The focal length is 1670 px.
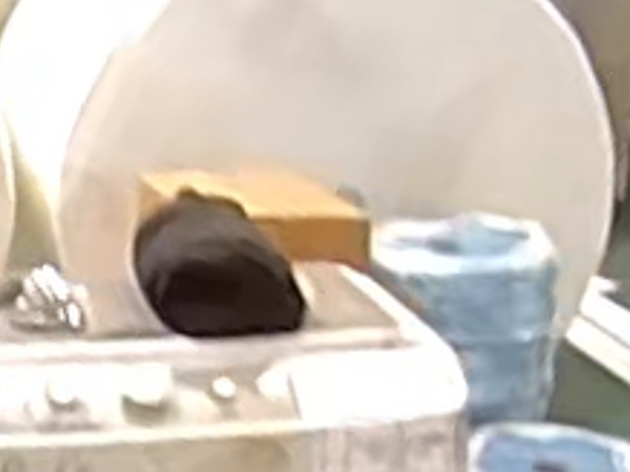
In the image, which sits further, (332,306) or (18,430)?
(332,306)

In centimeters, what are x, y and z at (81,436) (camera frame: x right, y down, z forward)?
(-19.7, 16.9, 139.8)

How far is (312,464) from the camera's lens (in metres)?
1.431

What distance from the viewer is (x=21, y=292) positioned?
1.605 m

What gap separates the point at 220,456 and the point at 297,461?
6.7cm

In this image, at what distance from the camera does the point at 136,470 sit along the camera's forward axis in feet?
4.608

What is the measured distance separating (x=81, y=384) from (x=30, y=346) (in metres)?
0.076

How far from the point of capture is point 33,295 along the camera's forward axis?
1.602 meters

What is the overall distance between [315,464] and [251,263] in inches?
7.66

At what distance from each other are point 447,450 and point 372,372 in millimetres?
95

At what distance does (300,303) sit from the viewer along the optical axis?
153.2 centimetres

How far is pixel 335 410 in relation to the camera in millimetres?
1438

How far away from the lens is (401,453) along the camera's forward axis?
145.3 cm

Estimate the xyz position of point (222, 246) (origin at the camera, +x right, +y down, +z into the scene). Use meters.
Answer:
(-0.083, 0.009, 1.503)

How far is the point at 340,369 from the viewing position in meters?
1.478

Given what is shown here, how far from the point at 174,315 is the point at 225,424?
136 millimetres

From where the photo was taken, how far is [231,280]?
4.942 ft

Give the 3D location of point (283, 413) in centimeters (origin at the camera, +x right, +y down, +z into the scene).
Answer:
(-2.7, 15.3, 143.7)

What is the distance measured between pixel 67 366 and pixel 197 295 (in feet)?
0.450
